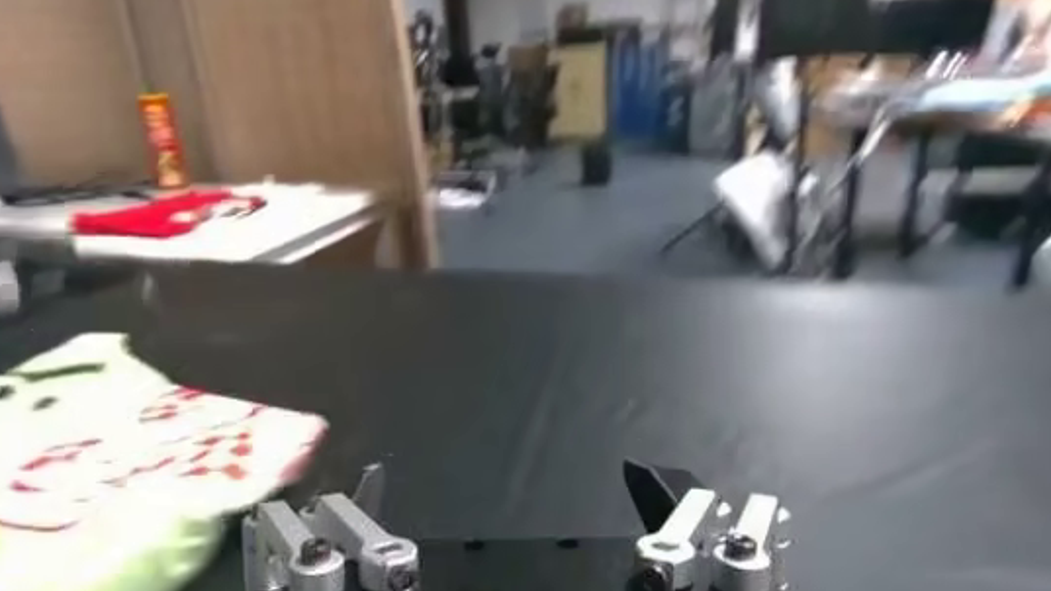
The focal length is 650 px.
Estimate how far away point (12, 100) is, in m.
1.87
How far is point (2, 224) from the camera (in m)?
1.25
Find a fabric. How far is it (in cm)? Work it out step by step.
Location: (169, 216)
Endpoints: (79, 234), (261, 197)
Apparent span = sqrt((261 - 79)**2 + (234 - 197)**2) = 186 px
Real span ~ 29.7 cm
Distance = focal length * real span / apparent span = 650 * 29.7 / 186 = 103.8 cm
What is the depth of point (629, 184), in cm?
513.6
